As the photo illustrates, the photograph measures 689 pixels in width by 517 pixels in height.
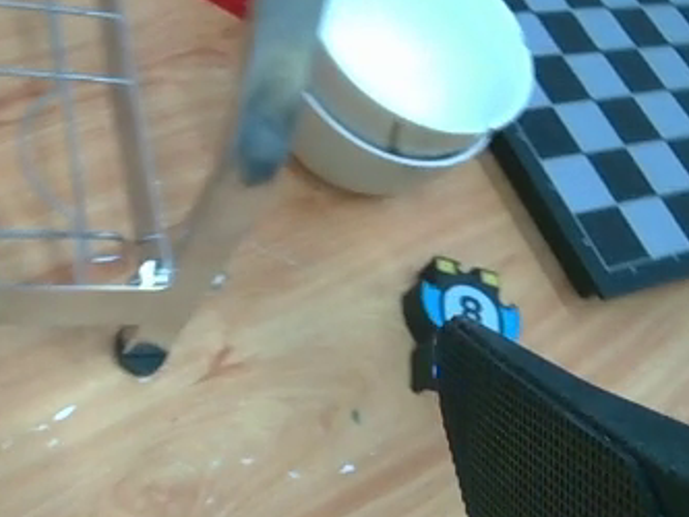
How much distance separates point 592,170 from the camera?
1.785ft

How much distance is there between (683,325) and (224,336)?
0.276 m

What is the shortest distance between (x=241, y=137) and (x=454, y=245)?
0.243 meters

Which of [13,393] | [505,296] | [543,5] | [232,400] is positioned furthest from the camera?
[543,5]

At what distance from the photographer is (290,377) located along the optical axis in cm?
40.6

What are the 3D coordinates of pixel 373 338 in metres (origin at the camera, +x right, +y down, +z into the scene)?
(0.011, 0.038, 0.438)

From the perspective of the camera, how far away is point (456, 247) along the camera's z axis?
0.494 meters

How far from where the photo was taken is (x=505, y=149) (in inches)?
20.81

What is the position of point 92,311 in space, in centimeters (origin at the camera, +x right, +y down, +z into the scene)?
(-9.7, 2.1, 33.3)

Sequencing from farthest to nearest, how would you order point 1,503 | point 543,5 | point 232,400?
point 543,5, point 232,400, point 1,503

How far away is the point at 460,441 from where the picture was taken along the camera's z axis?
145 mm

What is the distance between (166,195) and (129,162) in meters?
0.024

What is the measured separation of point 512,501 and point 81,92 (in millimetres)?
363

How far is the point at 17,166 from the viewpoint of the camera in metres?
0.394

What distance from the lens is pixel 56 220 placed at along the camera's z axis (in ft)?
1.278

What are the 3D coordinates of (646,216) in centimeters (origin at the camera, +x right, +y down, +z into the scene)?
(16.5, -2.4, 54.2)

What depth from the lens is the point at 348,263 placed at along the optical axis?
45.5cm

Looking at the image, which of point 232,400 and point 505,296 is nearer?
point 232,400

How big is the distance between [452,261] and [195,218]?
0.197 metres

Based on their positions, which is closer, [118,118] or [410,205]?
[118,118]

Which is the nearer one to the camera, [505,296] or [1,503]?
[1,503]

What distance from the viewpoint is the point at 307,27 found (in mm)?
253

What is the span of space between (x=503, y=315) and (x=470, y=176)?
0.333ft
